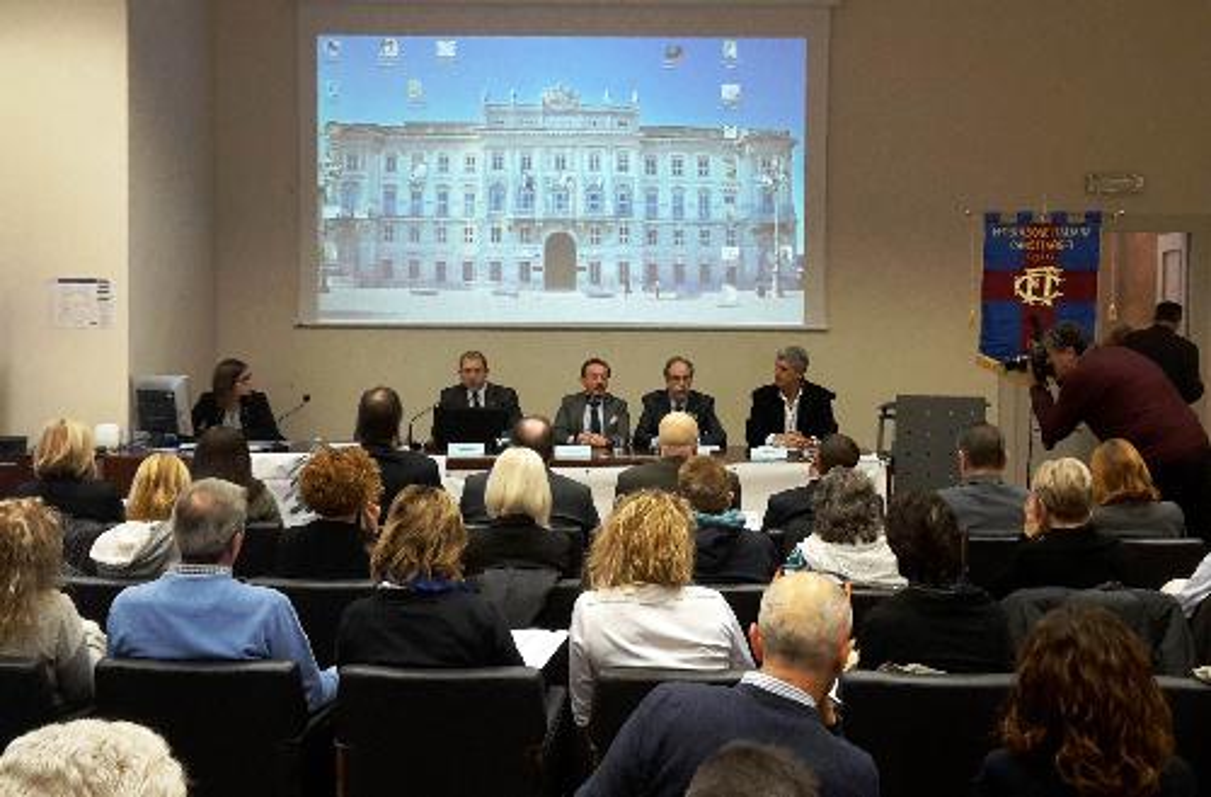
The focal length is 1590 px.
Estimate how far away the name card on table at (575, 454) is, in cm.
822.7
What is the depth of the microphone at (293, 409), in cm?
1079.7
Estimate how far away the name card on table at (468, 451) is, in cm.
822.7
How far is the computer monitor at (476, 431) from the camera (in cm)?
846.9
